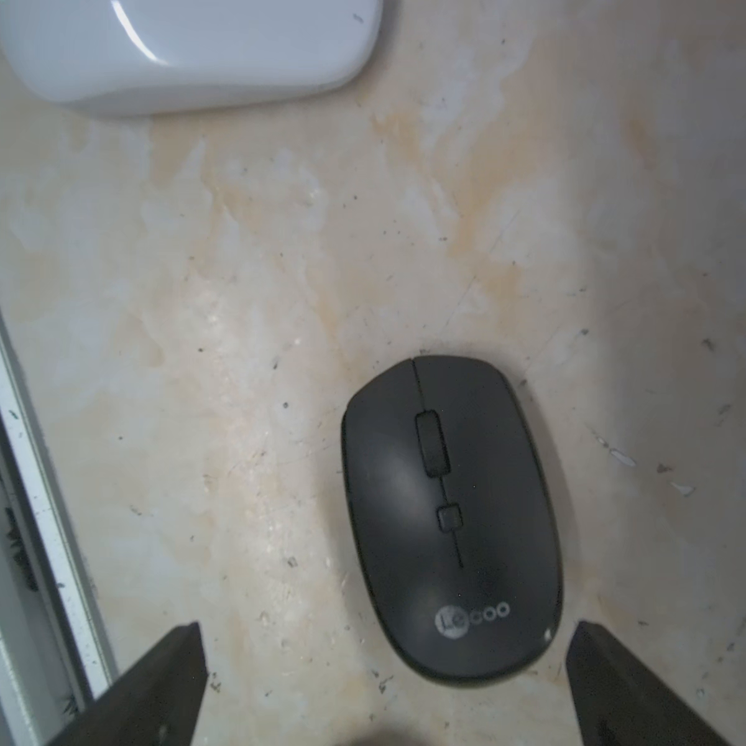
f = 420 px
Suppose the lens faces south horizontally: is the white mouse seen at (114,58) more to the west or east of the image centre?
1. west
2. east
2. east
Are both of these false from the camera's view: 'the white mouse seen at (114,58) is right of the gripper' and 'the gripper is left of the white mouse seen at (114,58)'?
1. no
2. yes
2. yes
